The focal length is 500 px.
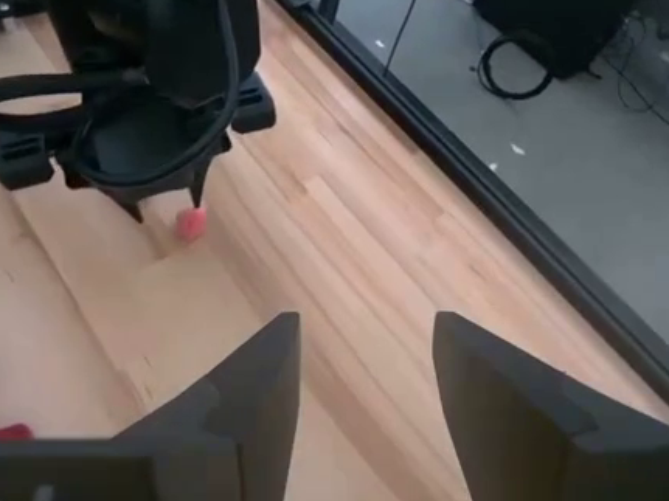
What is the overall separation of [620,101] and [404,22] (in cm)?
108.6

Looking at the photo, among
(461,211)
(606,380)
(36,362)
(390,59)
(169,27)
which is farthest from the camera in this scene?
(390,59)

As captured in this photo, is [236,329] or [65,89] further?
[236,329]

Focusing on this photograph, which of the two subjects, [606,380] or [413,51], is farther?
[413,51]

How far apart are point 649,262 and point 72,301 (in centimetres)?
201.7

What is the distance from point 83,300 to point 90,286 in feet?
0.04

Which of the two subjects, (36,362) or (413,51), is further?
(413,51)

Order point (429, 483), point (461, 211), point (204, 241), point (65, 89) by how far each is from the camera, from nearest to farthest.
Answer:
1. point (65, 89)
2. point (429, 483)
3. point (204, 241)
4. point (461, 211)

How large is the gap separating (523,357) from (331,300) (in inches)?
14.49

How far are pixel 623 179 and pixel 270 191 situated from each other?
203.0 centimetres

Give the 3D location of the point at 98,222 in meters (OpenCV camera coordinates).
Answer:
(-0.202, -0.024, 0.427)

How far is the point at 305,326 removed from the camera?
0.43m

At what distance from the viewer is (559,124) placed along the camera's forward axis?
2152 millimetres

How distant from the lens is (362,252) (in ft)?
1.59

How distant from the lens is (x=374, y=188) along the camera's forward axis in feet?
1.74

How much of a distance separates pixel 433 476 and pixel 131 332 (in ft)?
0.85

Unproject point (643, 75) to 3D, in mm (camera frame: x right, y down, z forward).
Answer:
(1527, -867, 2478)

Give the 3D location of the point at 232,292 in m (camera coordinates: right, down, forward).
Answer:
(-0.087, 0.035, 0.426)

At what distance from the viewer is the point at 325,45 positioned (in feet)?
2.06

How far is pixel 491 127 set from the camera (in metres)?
2.02

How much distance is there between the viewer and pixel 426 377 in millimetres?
435

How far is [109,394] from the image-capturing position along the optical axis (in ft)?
1.18

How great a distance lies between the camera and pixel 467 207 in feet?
1.81
